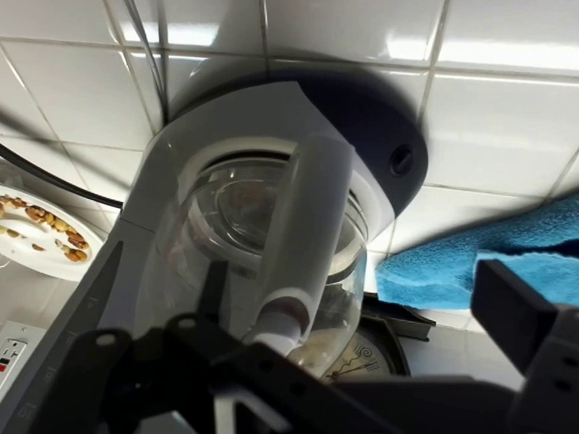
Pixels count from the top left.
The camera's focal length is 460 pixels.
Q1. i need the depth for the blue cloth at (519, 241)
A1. Roughly 0.38 metres.

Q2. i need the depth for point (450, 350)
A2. Roughly 0.57 metres.

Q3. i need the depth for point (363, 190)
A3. Roughly 0.33 metres.

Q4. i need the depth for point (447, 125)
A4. Roughly 0.33 metres.

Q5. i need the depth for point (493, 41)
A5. Roughly 0.27 metres.

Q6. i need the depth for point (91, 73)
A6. Roughly 0.36 metres.

